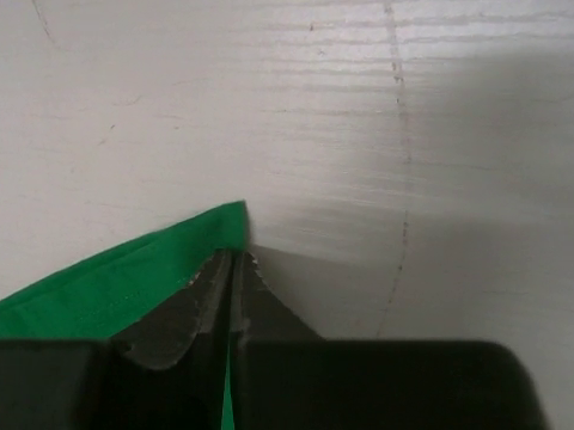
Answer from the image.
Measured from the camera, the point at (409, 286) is 0.141 m away.
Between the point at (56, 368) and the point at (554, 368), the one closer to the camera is the point at (56, 368).
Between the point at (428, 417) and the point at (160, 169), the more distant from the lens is the point at (160, 169).
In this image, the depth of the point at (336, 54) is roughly 0.132 m.
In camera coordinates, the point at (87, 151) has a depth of 0.170 m.
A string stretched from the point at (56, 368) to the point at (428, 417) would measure 0.026 m.
